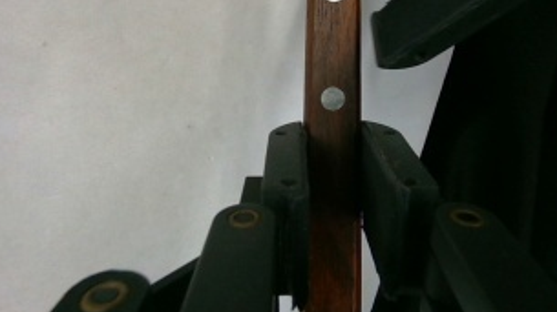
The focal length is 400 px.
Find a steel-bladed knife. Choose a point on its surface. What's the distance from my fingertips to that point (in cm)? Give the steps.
Where the fingertips would meet: pixel (332, 154), depth ≈ 11.4 cm
Steel-bladed knife: pixel (333, 135), depth ≈ 8.8 cm
Forward = object depth - fingertip depth = 8.8 - 11.4 = -2.6 cm
Right of the fingertips ≈ -0.2 cm
Down from the fingertips ≈ -0.6 cm
Total distance = sqrt(forward^2 + right^2 + down^2) = sqrt((-2.6)^2 + (-0.2)^2 + (-0.6)^2) = 2.7 cm
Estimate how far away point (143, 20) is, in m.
0.140
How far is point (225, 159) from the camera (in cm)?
14.6
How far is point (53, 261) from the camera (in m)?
0.139
